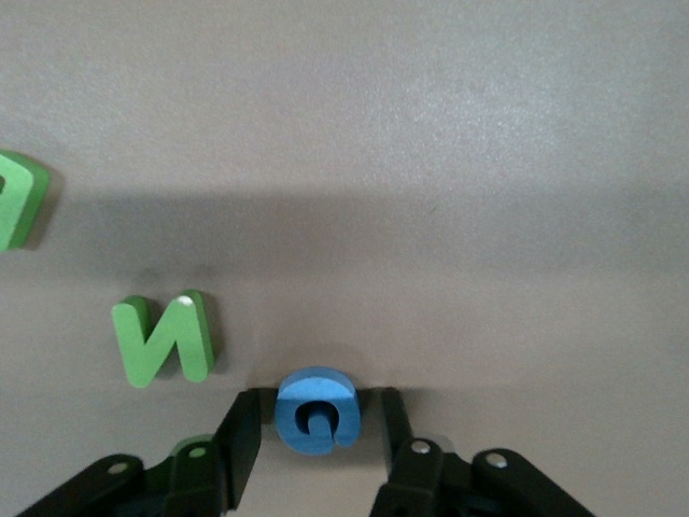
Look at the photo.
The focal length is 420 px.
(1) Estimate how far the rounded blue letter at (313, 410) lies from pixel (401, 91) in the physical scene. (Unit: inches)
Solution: roughly 4.5 inches
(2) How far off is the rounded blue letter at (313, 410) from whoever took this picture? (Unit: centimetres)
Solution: roughly 15.0 centimetres
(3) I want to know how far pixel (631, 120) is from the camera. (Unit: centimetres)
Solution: roughly 13.6 centimetres
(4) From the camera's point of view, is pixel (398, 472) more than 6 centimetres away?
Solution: yes
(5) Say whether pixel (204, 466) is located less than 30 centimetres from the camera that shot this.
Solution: yes
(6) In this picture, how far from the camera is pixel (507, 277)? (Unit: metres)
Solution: roughly 0.147 metres
